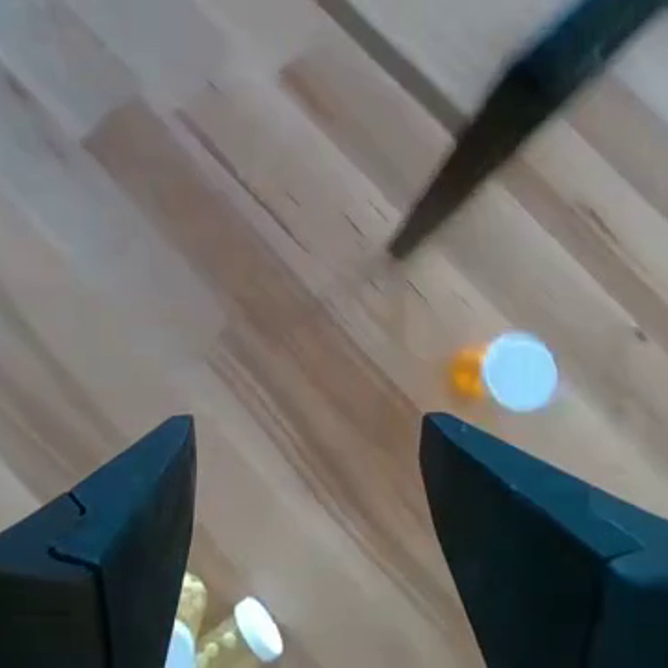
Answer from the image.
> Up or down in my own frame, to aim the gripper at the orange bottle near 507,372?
Down
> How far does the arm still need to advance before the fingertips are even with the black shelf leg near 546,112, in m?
0.031 metres
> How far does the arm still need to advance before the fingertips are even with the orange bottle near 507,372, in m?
0.105 metres
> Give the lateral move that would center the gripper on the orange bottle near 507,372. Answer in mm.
80 millimetres right
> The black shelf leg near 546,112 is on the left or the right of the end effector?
Right
